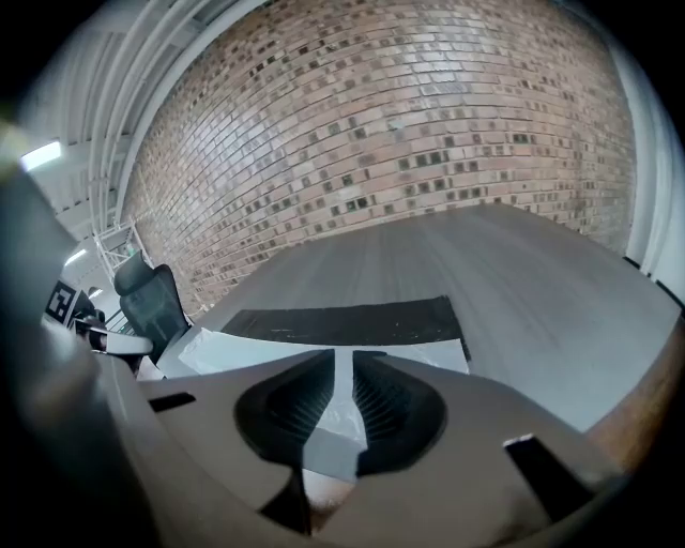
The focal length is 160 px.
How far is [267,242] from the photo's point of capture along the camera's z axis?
91.9 centimetres

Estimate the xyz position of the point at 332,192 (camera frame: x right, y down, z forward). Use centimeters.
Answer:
(-5.2, -36.0, 70.9)

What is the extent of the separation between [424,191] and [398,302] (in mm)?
604

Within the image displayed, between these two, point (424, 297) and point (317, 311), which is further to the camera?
point (317, 311)

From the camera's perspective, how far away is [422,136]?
513 mm

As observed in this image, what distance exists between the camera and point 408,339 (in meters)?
0.19

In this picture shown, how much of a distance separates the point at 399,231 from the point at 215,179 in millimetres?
1106

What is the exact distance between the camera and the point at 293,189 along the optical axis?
0.74 m

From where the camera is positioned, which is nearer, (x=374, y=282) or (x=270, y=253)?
(x=374, y=282)

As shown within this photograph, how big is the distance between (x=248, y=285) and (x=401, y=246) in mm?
544

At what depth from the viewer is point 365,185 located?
0.67 metres

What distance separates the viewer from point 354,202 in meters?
0.71

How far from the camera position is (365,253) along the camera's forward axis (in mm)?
471

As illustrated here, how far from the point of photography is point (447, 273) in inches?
10.59

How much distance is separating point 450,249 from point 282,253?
0.76 m

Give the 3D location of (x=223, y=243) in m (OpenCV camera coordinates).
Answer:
(-0.867, -0.186, 1.000)

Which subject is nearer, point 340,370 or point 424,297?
point 340,370
